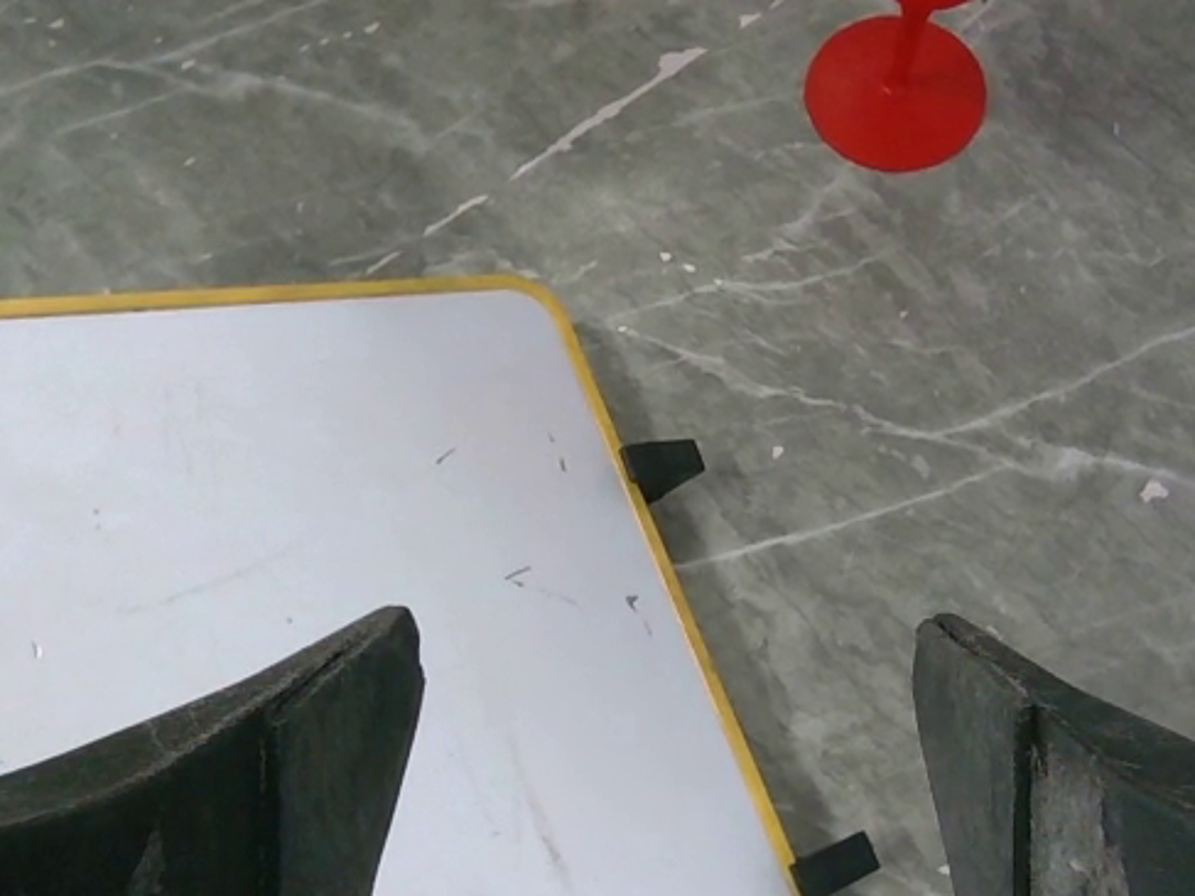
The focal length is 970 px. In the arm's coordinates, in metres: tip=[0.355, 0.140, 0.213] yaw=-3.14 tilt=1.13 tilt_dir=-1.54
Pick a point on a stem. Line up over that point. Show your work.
Stem: pixel (911, 30)
Where the gripper would land: (717, 694)
Error right in the picture ≈ 0.071 m
Error up in the picture ≈ 0.241 m
Picture right, in the arm's axes = (cos(yaw), sin(yaw)) = (cos(-3.14), sin(-3.14)) = (-1.000, -0.002)
Picture up, in the arm's axes = (-sin(yaw), cos(yaw)) = (0.002, -1.000)
Move = error right × picture right + error up × picture up = 0.071 × (-1.000, -0.002) + 0.241 × (0.002, -1.000) = (-0.071, -0.241) m
Goal = tip + move = (0.355, 0.140) + (-0.071, -0.241) = (0.284, -0.101) m
Distance to move = √((-0.071)² + (-0.241)²) = 0.251 m
Lined up already (within 0.02 m)? 0.251 ≥ 0.02, so no
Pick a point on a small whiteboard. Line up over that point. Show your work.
Small whiteboard: pixel (158, 489)
Where the gripper would land: (717, 694)
Error right in the picture ≈ -0.152 m
Error up in the picture ≈ 0.049 m
Picture right, in the arm's axes = (cos(yaw), sin(yaw)) = (cos(-3.14), sin(-3.14)) = (-1.000, -0.002)
Picture up, in the arm's axes = (-sin(yaw), cos(yaw)) = (0.002, -1.000)
Move = error right × picture right + error up × picture up = -0.152 × (-1.000, -0.002) + 0.049 × (0.002, -1.000) = (0.152, -0.049) m
Goal = tip + move = (0.355, 0.140) + (0.152, -0.049) = (0.507, 0.091) m
Distance to move = √(0.152² + (-0.049)²) = 0.160 m
Lined up already (within 0.02 m)? 0.160 ≥ 0.02, so no
